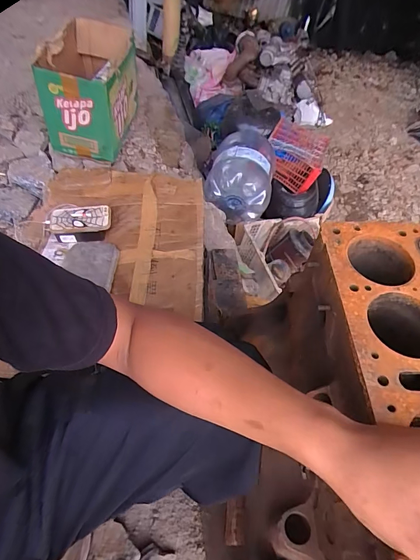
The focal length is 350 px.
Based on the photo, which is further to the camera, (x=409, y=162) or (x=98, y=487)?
(x=409, y=162)

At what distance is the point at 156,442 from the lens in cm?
41.1

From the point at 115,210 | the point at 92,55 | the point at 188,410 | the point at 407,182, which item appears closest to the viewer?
the point at 188,410

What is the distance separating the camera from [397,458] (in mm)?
235

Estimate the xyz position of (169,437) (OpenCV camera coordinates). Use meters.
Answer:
(-0.047, 0.184, 0.409)

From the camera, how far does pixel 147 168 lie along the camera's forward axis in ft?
3.791

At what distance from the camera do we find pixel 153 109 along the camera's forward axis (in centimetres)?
133.8

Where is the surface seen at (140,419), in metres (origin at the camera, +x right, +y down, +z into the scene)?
(-0.082, 0.164, 0.411)

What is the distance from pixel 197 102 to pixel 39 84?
987 millimetres

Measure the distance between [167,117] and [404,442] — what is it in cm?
134.3

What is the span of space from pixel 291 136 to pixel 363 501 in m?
1.473

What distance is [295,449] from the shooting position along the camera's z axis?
27.2cm

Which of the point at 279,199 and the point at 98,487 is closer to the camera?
the point at 98,487

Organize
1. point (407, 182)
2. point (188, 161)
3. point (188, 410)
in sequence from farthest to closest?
point (407, 182) → point (188, 161) → point (188, 410)

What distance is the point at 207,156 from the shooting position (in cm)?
153.3

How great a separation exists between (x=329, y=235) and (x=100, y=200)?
0.715 m

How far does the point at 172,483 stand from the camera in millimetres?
438

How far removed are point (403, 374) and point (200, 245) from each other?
633 mm

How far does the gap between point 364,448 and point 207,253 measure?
0.771 meters

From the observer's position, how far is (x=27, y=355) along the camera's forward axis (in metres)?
0.297

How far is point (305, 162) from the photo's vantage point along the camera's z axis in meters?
1.420

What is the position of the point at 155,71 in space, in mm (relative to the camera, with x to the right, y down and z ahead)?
(-236, -901, 1514)

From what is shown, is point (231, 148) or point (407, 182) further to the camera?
point (407, 182)
